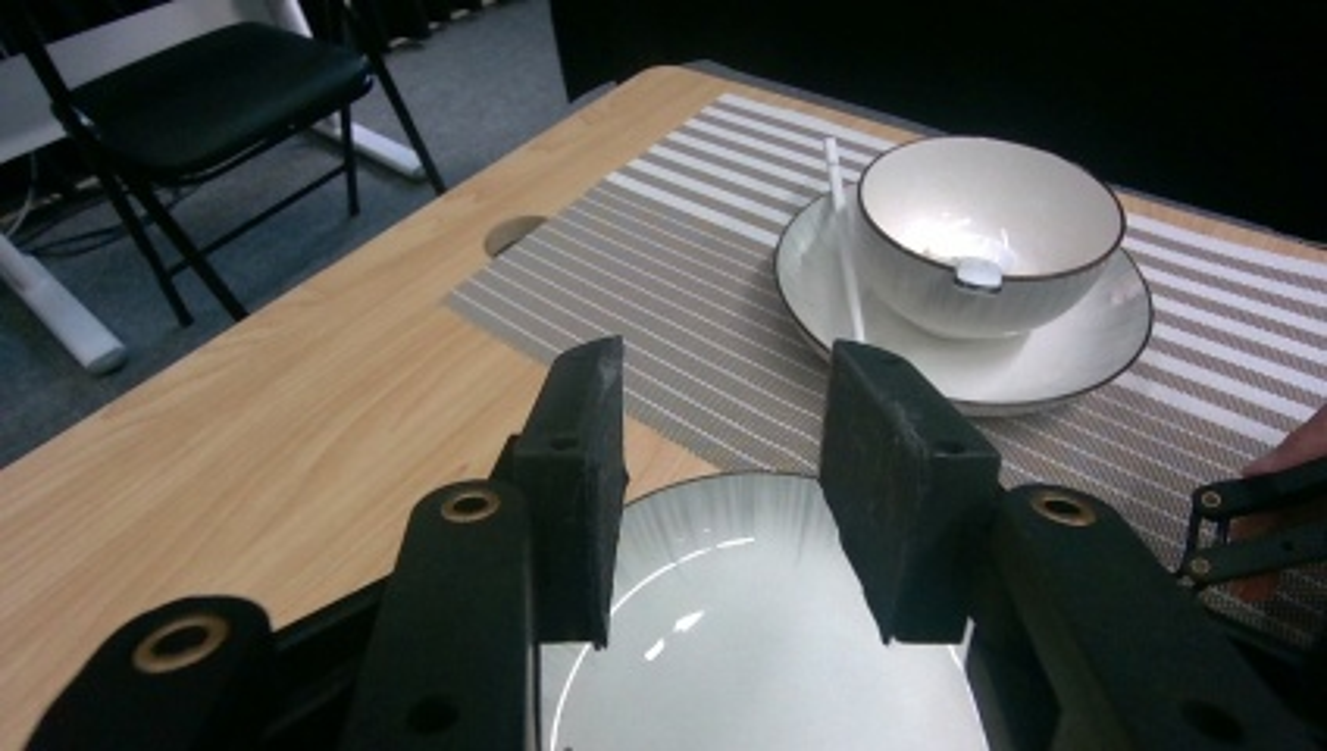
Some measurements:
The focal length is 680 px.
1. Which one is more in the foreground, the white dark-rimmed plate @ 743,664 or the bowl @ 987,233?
white dark-rimmed plate
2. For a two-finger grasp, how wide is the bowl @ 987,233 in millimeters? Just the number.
112
